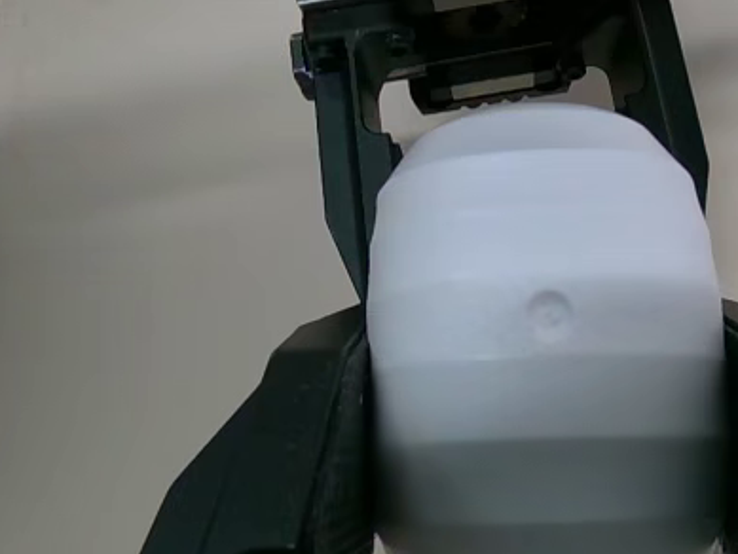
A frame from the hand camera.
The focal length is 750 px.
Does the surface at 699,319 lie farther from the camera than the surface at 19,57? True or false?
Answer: false
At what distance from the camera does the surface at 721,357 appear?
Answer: about 7.7cm
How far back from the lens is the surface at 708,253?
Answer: about 8.2cm
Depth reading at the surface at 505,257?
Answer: about 7.6cm
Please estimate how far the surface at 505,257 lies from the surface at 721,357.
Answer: about 2.7cm
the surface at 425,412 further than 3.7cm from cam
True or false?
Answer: true
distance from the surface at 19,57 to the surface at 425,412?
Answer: about 24.4cm
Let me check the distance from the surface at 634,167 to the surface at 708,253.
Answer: about 1.4cm
